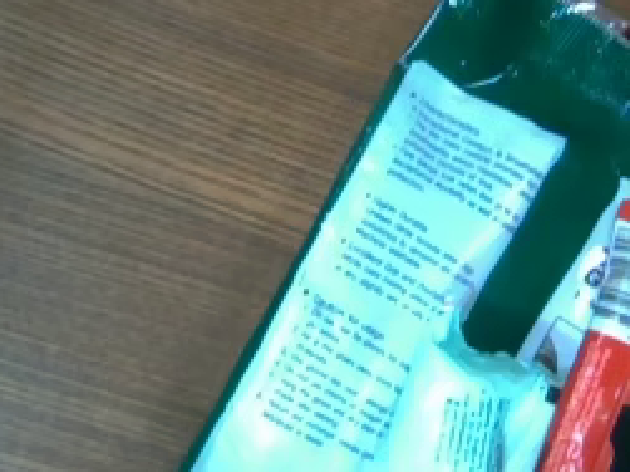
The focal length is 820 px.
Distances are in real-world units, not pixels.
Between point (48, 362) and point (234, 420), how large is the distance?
6.0 cm

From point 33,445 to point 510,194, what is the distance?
16.1 cm

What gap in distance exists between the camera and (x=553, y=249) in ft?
0.83

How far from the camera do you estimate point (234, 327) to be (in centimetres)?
25.3

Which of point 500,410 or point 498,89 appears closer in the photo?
point 500,410

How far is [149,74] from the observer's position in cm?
24.8

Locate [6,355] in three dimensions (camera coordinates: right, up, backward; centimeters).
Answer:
(-9.4, -3.6, -24.1)

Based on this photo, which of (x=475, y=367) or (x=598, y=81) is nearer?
(x=475, y=367)

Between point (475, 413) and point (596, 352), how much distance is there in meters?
0.04

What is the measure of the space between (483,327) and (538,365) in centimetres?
1.8

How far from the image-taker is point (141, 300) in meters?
0.25

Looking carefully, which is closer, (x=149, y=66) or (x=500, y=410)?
(x=500, y=410)

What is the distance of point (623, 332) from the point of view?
230 mm

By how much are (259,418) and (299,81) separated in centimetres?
10.2

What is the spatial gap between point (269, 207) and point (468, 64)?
74 millimetres

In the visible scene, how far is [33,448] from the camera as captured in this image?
0.24 metres

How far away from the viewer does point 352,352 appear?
0.24 meters

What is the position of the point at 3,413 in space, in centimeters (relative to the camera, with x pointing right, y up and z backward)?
(-9.4, -5.4, -24.1)

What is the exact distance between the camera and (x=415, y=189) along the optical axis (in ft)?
0.81

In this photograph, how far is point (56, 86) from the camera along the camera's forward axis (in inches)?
9.58

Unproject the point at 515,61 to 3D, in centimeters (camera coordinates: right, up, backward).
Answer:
(6.0, 5.4, -25.6)
